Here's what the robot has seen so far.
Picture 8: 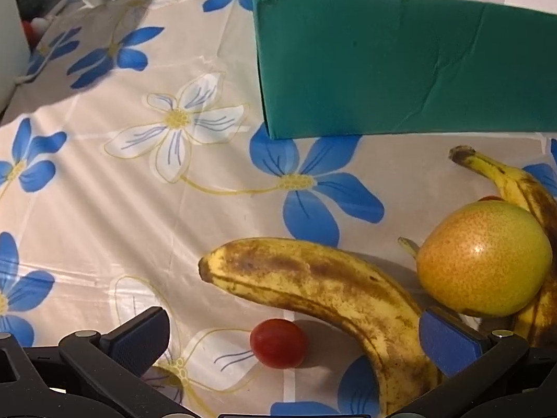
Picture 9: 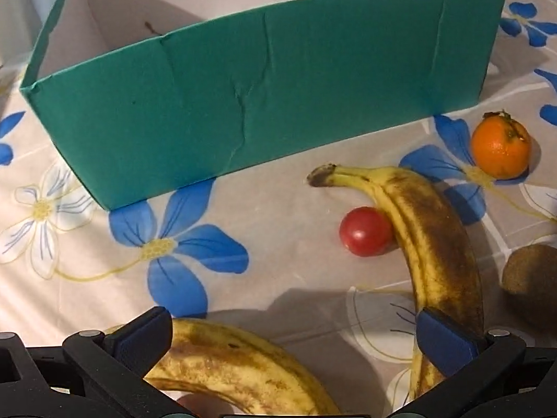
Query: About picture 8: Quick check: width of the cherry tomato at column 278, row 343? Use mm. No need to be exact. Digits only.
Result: 29
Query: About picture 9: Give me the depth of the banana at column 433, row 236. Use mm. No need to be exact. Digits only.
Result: 182
